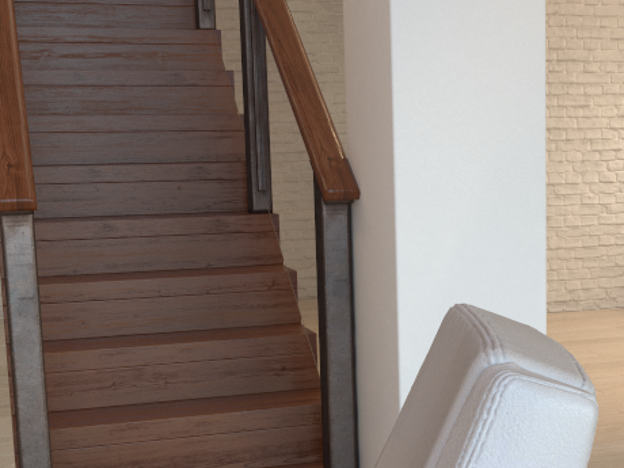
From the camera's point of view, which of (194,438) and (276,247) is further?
(276,247)

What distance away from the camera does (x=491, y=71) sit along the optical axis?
322cm

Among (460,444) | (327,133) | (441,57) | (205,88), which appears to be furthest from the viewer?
(205,88)

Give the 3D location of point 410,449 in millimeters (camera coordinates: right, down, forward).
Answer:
(96, 212, 1151)

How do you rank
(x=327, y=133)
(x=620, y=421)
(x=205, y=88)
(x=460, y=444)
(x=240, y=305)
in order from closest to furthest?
(x=460, y=444), (x=327, y=133), (x=240, y=305), (x=620, y=421), (x=205, y=88)

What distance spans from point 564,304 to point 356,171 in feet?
15.9

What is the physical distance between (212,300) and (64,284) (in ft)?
1.62

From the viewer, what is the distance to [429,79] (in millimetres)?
3181

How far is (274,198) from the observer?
4324 mm

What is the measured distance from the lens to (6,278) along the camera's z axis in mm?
3338

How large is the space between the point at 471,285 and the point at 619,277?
5.18 m

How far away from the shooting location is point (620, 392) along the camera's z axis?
5.39 m

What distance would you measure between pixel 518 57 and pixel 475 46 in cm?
13

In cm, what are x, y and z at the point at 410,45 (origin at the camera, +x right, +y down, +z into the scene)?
(26, -49, 316)

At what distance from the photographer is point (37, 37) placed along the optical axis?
205 inches

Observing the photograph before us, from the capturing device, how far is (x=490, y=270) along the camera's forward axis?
128 inches

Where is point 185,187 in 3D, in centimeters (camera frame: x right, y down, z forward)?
(-48, -17, 465)

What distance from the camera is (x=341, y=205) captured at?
3.56m

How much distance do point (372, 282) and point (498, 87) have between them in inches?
26.0

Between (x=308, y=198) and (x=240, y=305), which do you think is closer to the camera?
(x=308, y=198)

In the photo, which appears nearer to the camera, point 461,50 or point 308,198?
point 461,50

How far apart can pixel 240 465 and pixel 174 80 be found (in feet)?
6.46

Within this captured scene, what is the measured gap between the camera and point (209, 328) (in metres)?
4.19
